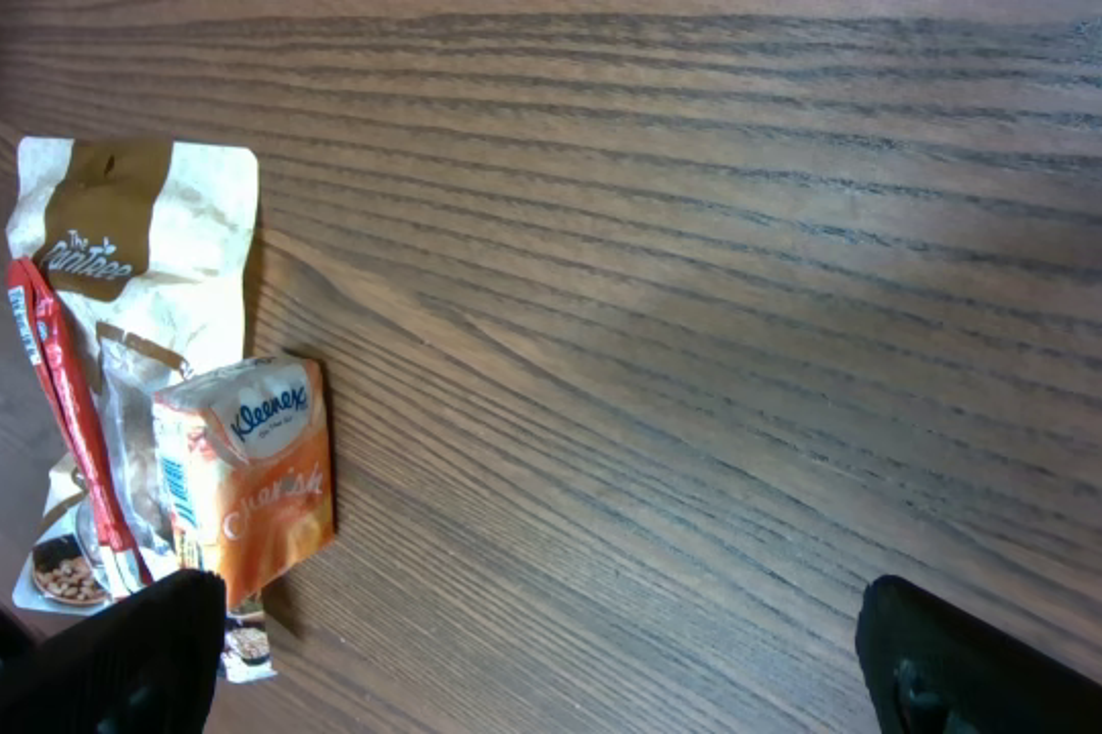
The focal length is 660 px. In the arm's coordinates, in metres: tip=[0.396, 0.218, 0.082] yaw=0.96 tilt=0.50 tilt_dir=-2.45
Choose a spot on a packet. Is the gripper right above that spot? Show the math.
Packet: pixel (239, 421)
Spot straight below the gripper: (707, 412)
Offset right in the image ≈ -0.136 m
Offset up in the image ≈ -0.017 m
Image right, in the arm's axes = (cos(yaw), sin(yaw)) = (cos(0.96), sin(0.96)) = (0.574, 0.819)
Image up, in the arm's axes = (-sin(yaw), cos(yaw)) = (-0.819, 0.574)
Move = offset right × image right + offset up × image up = -0.136 × (0.574, 0.819) + (-0.017) × (-0.819, 0.574) = (-0.064, -0.121) m
Target = tip + move = (0.396, 0.218) + (-0.064, -0.121) = (0.332, 0.097) m
Length of the move = √((-0.064)² + (-0.121)²) = 0.137 m
Lined up (within 0.02 m)? 0.137 ≥ 0.02, so no
